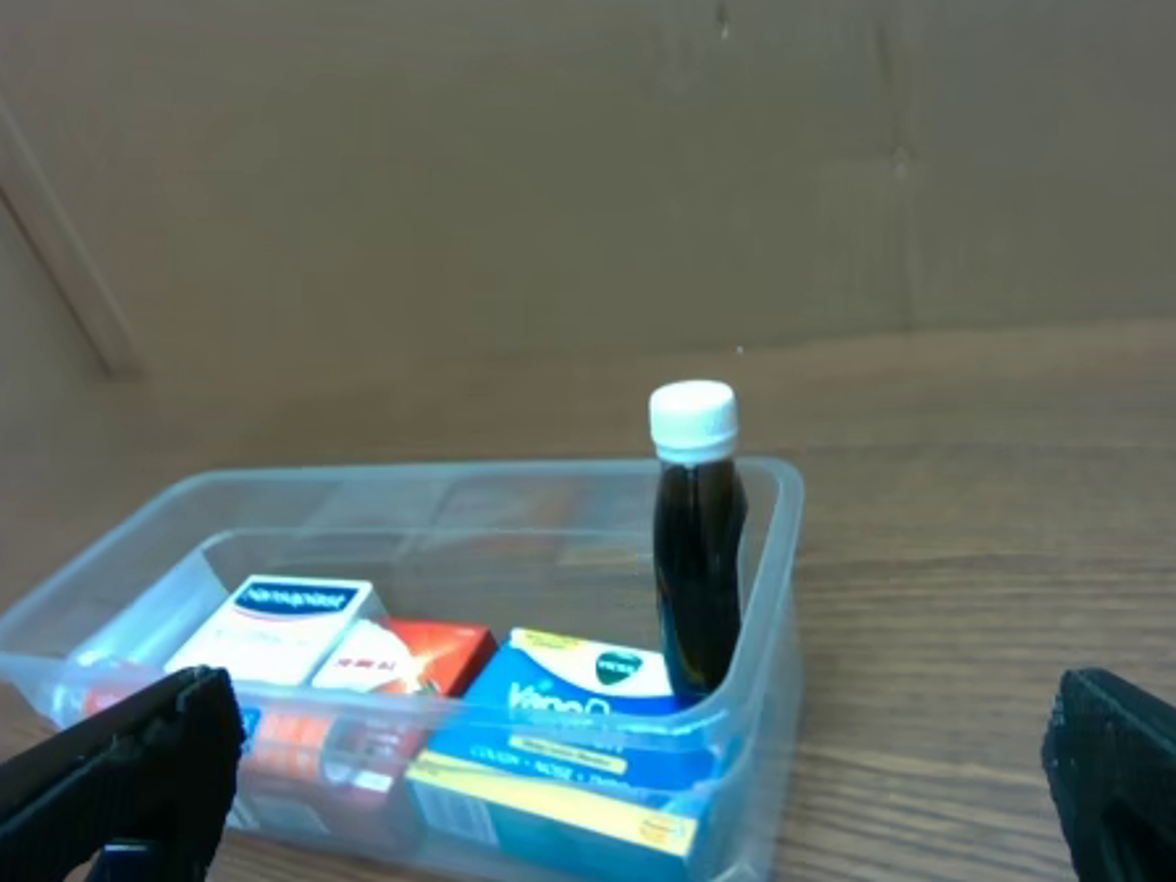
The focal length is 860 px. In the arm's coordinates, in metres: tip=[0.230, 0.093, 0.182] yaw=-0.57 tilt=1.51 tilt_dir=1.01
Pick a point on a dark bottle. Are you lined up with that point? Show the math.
Dark bottle: at (694, 408)
Where the gripper would land, going straight down: below the picture
Error right in the picture ≈ 0.007 m
Error up in the picture ≈ 0.187 m
Picture right, in the arm's axes = (cos(yaw), sin(yaw)) = (cos(-0.57), sin(-0.57)) = (0.842, -0.540)
Picture up, in the arm's axes = (-sin(yaw), cos(yaw)) = (0.540, 0.842)
Move = error right × picture right + error up × picture up = 0.007 × (0.842, -0.540) + 0.187 × (0.540, 0.842) = (0.107, 0.154) m
Target = tip + move = (0.230, 0.093) + (0.107, 0.154) = (0.337, 0.247) m
Distance to move = √(0.107² + 0.154²) = 0.188 m
Lined up (within 0.02 m)? 0.188 ≥ 0.02, so no
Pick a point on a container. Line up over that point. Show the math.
Container: at (500, 544)
Where the gripper would land, going straight down: below the picture
Error right in the picture ≈ -0.096 m
Error up in the picture ≈ 0.247 m
Picture right, in the arm's axes = (cos(yaw), sin(yaw)) = (cos(-0.57), sin(-0.57)) = (0.842, -0.540)
Picture up, in the arm's axes = (-sin(yaw), cos(yaw)) = (0.540, 0.842)
Move = error right × picture right + error up × picture up = -0.096 × (0.842, -0.540) + 0.247 × (0.540, 0.842) = (0.053, 0.260) m
Target = tip + move = (0.230, 0.093) + (0.053, 0.260) = (0.283, 0.353) m
Distance to move = √(0.053² + 0.260²) = 0.265 m
Lined up before the move (within 0.02 m)? 0.265 ≥ 0.02, so no
